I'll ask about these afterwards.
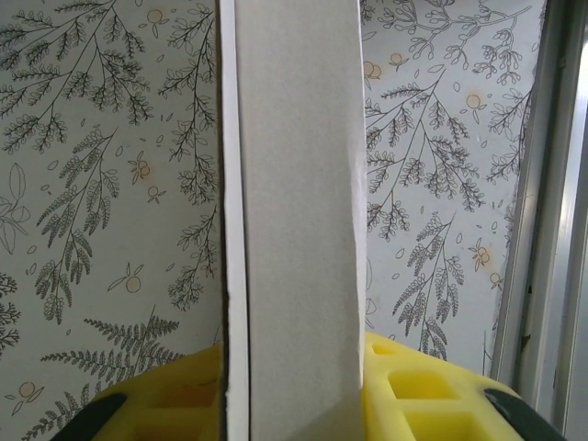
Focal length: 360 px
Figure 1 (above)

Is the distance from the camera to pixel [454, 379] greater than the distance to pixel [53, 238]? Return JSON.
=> {"result": false}
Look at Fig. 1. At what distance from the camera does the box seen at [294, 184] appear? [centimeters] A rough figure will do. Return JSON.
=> {"result_cm": 7}
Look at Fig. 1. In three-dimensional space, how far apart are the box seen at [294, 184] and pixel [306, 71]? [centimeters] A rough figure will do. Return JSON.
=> {"result_cm": 2}
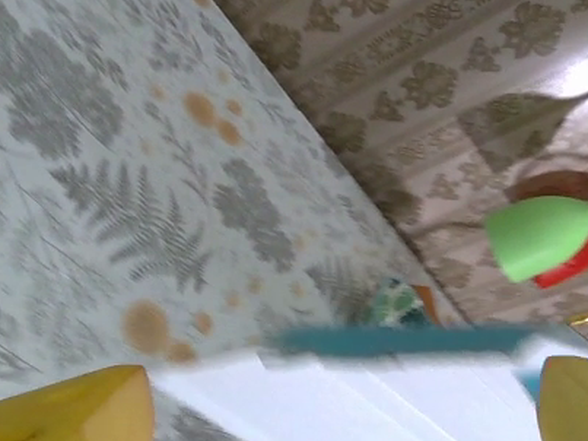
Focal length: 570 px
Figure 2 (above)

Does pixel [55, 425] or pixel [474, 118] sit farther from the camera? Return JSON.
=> {"result": "pixel [474, 118]"}
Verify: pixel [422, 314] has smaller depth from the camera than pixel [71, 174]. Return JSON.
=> {"result": false}
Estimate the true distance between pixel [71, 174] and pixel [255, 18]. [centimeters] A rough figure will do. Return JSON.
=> {"result_cm": 34}
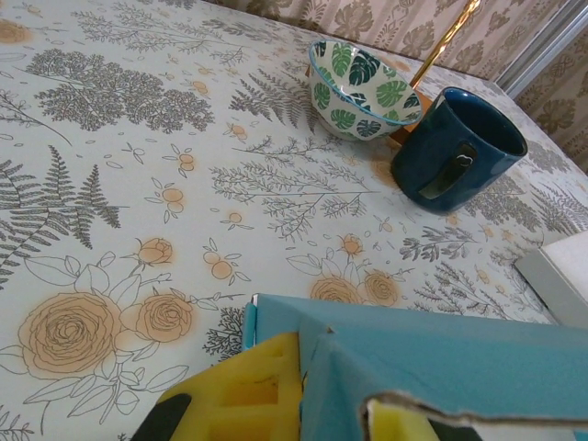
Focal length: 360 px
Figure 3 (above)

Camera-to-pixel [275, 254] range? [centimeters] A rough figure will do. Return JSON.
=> {"result_cm": 24}
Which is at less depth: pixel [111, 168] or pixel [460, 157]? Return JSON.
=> {"result": "pixel [111, 168]"}
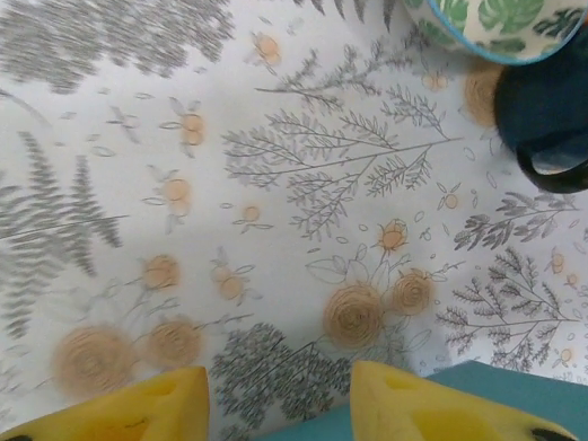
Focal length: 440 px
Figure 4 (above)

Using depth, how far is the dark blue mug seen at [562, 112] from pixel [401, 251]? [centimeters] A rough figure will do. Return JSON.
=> {"result_cm": 12}
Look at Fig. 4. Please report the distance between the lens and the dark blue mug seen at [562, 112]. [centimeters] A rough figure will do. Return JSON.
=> {"result_cm": 25}
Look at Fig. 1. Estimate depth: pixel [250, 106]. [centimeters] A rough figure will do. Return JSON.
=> {"result_cm": 7}
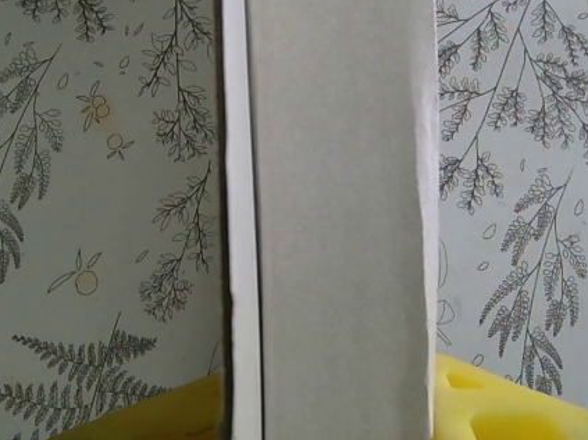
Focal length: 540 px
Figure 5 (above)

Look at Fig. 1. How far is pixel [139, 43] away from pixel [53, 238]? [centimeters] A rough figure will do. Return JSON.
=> {"result_cm": 12}
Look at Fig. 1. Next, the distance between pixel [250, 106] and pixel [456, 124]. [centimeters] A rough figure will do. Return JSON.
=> {"result_cm": 19}
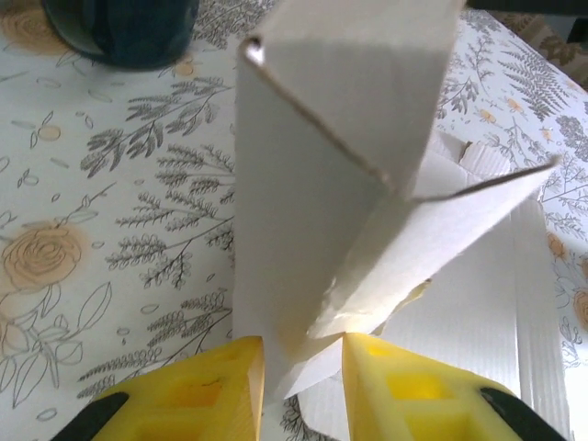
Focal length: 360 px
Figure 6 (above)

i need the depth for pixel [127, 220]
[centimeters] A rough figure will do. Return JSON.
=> {"result_cm": 17}
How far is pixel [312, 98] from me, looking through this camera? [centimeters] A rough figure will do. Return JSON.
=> {"result_cm": 5}
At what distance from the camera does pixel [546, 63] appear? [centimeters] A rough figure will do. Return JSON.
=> {"result_cm": 45}
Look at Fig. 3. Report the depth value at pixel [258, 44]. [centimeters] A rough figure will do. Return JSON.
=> {"result_cm": 41}
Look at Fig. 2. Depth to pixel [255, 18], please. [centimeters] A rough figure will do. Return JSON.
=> {"result_cm": 69}
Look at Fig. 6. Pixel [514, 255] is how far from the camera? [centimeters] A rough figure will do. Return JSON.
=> {"result_cm": 25}
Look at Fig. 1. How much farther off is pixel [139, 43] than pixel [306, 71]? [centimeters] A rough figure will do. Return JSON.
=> {"result_cm": 14}
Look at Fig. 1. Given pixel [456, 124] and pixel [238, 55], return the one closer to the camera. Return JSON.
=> {"result": "pixel [238, 55]"}
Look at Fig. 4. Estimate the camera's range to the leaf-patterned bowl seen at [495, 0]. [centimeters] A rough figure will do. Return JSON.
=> {"result_cm": 28}
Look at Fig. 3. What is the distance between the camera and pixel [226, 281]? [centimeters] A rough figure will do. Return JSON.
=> {"result_cm": 21}
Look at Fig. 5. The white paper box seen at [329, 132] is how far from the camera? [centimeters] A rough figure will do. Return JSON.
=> {"result_cm": 7}
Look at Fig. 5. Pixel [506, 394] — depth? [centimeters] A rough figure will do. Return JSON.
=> {"result_cm": 7}
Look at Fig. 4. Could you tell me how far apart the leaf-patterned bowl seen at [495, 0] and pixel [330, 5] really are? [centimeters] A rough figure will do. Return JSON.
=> {"result_cm": 11}
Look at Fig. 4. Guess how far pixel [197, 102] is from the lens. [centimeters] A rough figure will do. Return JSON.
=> {"result_cm": 23}
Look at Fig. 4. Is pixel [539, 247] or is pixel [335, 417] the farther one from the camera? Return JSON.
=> {"result": "pixel [539, 247]"}
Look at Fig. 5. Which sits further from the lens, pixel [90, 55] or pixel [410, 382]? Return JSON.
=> {"result": "pixel [90, 55]"}
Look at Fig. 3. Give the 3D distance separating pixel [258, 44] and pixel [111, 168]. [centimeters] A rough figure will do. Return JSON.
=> {"result_cm": 26}
